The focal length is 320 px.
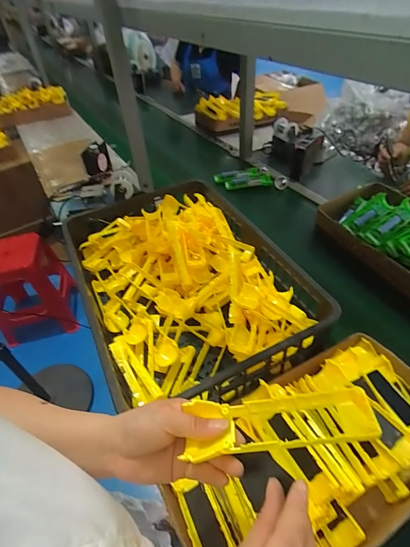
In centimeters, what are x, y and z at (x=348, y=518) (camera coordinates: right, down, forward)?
(18.6, 31.6, 41.0)

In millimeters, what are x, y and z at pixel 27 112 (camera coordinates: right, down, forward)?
(-1172, -1061, 2099)

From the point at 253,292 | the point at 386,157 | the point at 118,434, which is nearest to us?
the point at 118,434

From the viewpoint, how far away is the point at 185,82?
2.276m

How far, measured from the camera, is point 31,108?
82.99 inches

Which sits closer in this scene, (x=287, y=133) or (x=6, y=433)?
(x=6, y=433)

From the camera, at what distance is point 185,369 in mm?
632

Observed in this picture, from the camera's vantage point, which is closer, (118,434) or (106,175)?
(118,434)

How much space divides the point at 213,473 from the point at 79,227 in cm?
76.2

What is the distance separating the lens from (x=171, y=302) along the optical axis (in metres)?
0.715

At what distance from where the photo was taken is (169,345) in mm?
637

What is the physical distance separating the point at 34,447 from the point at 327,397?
252mm

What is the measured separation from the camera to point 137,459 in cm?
28.8

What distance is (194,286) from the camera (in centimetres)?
73.5

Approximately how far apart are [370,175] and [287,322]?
96.6 cm

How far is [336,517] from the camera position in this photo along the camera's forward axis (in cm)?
41.5

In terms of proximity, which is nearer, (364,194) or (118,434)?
(118,434)

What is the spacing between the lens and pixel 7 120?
2104 mm

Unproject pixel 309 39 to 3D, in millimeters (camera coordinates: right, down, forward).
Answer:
(188, -418, 568)

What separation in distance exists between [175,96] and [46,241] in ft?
5.182

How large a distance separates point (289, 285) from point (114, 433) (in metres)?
0.481

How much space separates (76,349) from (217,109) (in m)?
1.466

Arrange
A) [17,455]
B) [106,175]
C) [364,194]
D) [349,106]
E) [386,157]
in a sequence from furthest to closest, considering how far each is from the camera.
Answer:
[349,106]
[106,175]
[386,157]
[364,194]
[17,455]
